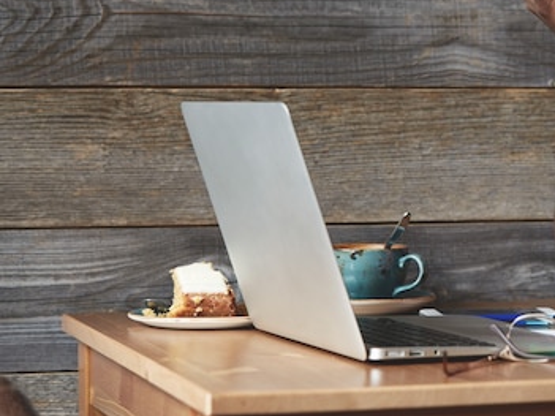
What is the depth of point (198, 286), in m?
2.787
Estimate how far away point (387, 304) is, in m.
2.850
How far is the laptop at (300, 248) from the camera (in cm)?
251.7
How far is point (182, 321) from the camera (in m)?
2.723
